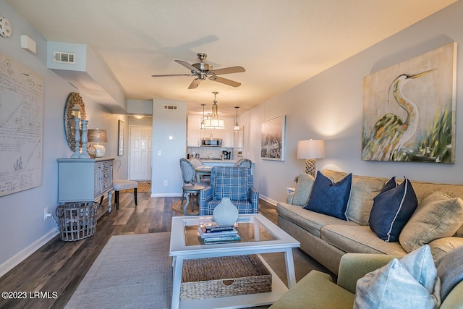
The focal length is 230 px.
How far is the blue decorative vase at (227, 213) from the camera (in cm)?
204.7
